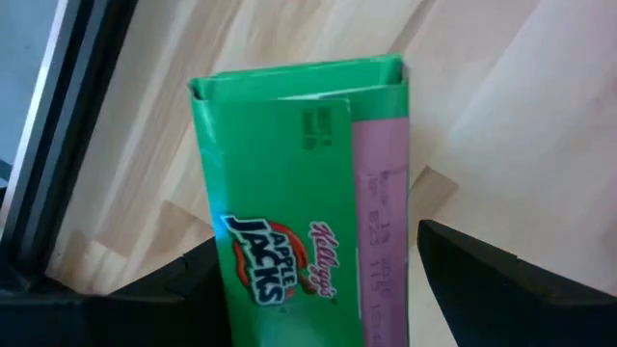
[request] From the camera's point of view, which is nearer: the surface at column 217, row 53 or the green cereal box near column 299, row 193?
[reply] green cereal box near column 299, row 193
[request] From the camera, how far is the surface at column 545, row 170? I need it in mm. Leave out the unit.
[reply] 169
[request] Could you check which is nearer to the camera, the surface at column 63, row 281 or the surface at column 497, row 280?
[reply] surface at column 497, row 280
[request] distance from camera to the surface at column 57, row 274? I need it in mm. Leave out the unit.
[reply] 223
